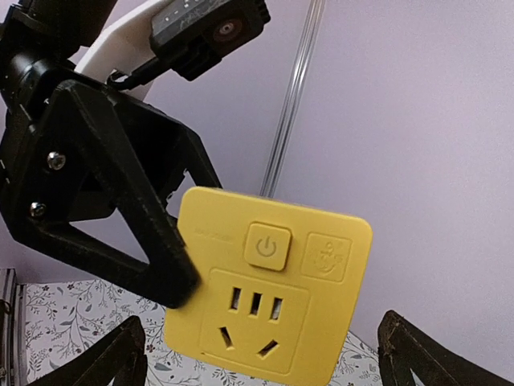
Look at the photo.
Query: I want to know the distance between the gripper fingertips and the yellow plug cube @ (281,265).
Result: The gap between the jaw tips and the yellow plug cube @ (281,265) is about 0.038 meters.
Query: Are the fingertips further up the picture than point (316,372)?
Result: Yes.
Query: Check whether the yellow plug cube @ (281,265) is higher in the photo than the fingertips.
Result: Yes.
